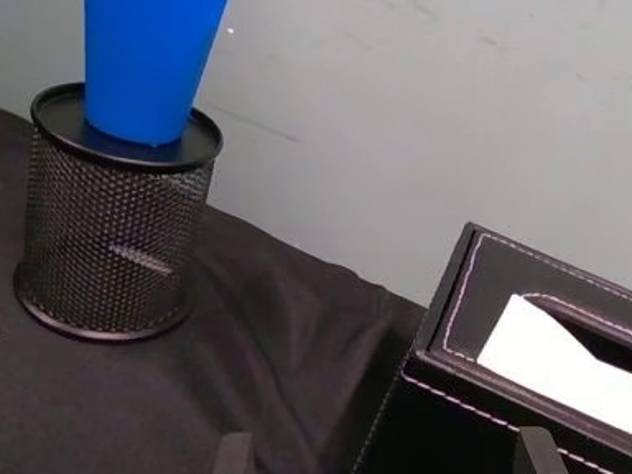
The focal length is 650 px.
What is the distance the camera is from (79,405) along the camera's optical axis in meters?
0.274

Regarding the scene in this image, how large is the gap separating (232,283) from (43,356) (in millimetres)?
116

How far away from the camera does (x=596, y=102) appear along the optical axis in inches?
24.09

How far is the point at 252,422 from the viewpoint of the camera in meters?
0.292

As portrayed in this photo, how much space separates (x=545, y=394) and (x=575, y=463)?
0.023 m

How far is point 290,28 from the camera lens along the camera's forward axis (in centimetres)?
68.7

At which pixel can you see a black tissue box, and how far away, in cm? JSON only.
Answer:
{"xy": [603, 453], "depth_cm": 19.8}

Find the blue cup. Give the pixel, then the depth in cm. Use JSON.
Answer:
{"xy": [150, 27], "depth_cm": 25.4}

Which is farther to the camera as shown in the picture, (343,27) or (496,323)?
(343,27)

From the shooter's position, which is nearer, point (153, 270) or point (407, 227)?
point (153, 270)

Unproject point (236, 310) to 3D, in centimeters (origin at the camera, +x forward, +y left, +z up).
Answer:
(35.8, 4.4, -4.0)

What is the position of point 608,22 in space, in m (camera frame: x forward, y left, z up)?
(0.583, -0.268, 0.197)

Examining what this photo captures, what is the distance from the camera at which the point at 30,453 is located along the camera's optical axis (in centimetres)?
24.8

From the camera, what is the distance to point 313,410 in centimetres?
31.0

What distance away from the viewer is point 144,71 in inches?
10.46

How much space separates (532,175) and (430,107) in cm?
12.6

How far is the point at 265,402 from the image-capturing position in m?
0.304

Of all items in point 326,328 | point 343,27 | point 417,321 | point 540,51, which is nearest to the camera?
point 326,328

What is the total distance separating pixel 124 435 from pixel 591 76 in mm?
533
